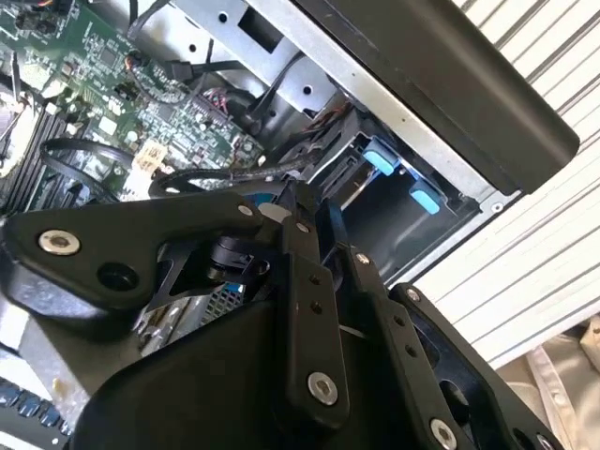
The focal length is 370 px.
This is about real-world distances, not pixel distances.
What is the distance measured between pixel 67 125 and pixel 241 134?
144mm

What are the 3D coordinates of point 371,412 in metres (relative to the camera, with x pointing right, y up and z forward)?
(0.014, -0.036, 0.071)

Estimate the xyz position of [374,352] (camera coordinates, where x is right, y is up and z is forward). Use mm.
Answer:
(17, -29, 85)

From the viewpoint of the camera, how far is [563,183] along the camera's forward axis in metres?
0.33

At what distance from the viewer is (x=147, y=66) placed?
29.7 cm

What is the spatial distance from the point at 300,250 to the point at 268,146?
0.775 ft

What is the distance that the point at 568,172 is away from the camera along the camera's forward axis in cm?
32.6

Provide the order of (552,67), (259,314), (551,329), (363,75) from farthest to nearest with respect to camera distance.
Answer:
(551,329) > (552,67) > (363,75) > (259,314)

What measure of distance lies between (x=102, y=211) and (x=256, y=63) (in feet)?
0.54

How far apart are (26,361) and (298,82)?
0.629ft

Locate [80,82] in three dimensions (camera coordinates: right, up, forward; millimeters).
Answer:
(-183, 119, 307)

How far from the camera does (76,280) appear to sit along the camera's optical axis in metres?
0.06

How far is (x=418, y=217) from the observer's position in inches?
8.91

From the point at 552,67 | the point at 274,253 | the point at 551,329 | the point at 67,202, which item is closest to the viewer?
the point at 274,253

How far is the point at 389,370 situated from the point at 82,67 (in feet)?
1.11

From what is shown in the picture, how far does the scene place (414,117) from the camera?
6.05 inches

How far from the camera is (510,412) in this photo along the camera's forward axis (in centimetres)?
8.3

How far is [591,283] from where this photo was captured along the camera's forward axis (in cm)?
37.9

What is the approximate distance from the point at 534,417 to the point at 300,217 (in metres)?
0.08

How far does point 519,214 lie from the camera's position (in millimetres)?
350

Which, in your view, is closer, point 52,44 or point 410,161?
point 410,161

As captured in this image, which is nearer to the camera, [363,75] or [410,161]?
[363,75]

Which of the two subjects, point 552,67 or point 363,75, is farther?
point 552,67
